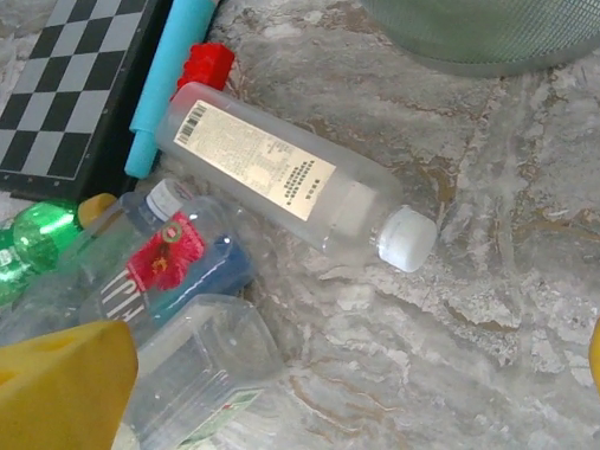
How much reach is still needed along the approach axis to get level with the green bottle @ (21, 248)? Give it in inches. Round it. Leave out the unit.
8
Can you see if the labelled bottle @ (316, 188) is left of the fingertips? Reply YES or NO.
YES
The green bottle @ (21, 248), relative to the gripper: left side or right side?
left
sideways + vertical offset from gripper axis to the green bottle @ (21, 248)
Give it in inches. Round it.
10 to the left, 5 down
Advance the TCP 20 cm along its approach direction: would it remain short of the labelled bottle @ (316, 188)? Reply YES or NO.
NO
